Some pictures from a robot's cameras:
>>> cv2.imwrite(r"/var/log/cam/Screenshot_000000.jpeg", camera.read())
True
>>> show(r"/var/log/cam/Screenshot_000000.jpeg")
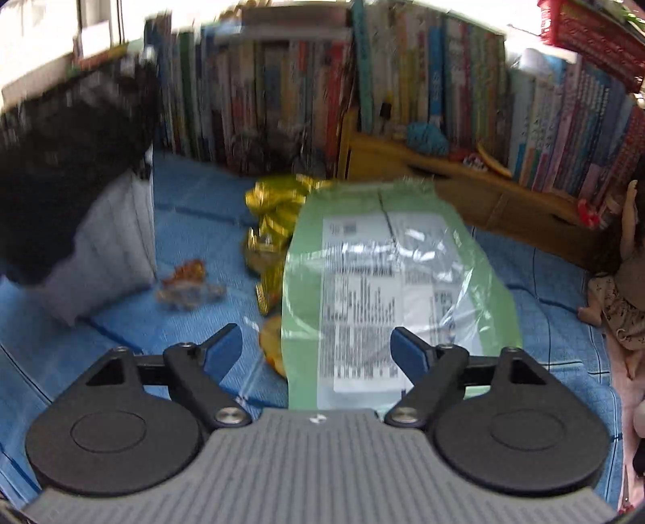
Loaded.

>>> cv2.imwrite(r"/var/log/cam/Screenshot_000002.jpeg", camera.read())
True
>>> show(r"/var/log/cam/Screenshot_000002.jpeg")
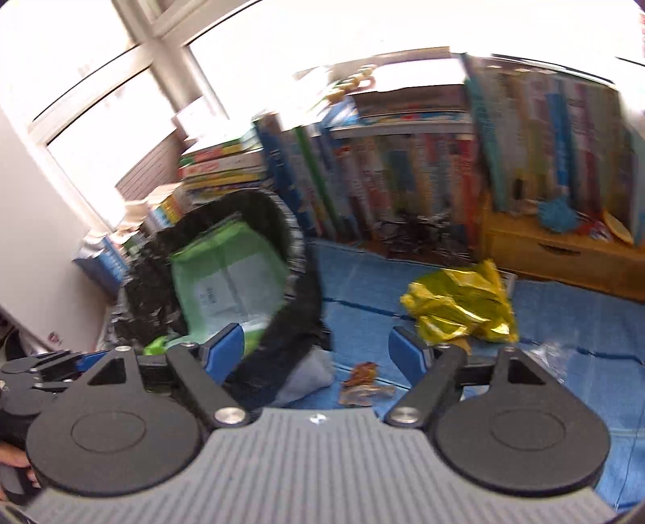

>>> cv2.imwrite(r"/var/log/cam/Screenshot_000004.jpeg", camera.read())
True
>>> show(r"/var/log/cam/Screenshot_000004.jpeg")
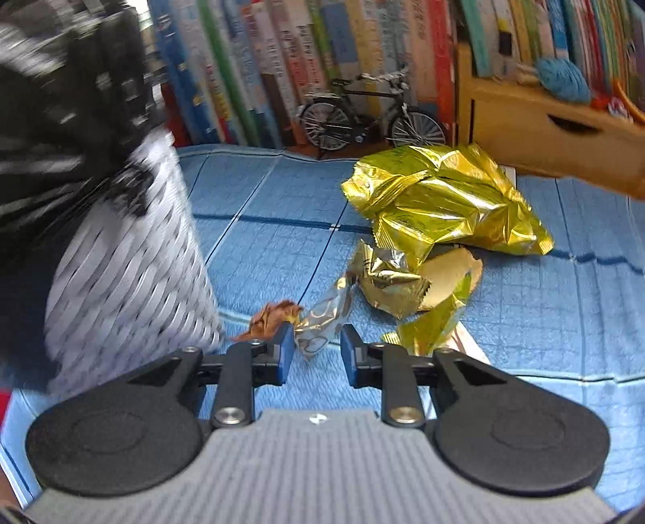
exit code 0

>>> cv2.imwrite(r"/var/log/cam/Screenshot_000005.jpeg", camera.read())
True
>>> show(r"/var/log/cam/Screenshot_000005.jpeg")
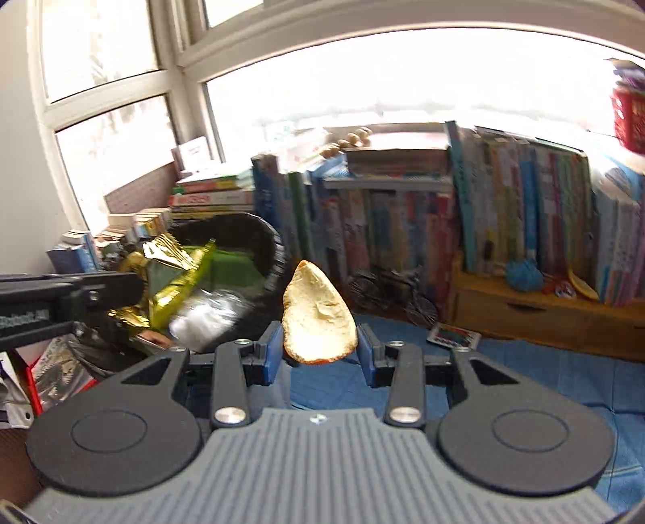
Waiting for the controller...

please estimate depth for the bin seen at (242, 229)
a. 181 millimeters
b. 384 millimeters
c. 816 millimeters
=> b
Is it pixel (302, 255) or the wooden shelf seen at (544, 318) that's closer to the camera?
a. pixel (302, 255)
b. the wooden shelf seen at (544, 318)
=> b
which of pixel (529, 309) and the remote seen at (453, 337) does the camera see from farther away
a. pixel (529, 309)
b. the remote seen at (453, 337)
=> b
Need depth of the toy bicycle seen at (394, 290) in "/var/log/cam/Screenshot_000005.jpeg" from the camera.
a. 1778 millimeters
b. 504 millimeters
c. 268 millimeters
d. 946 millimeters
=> b
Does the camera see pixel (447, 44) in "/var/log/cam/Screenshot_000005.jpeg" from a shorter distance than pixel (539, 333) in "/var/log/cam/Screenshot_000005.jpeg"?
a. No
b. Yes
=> a
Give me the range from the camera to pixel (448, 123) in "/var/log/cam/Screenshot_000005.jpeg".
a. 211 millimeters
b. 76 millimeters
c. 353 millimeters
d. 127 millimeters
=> c
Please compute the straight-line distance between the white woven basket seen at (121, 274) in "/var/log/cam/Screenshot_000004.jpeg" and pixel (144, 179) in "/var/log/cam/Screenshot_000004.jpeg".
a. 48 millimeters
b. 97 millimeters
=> a
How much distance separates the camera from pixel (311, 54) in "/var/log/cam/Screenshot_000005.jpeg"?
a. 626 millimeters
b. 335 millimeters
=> a
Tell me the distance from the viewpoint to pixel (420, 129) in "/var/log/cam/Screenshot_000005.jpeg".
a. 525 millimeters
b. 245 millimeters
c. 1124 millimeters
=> a
